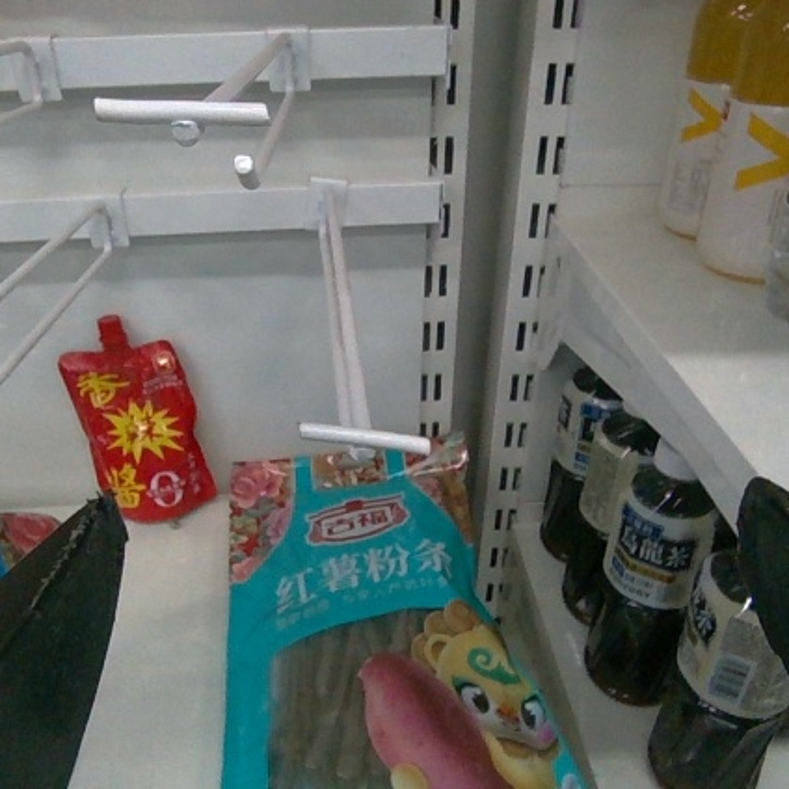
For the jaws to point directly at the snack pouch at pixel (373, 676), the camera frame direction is down.
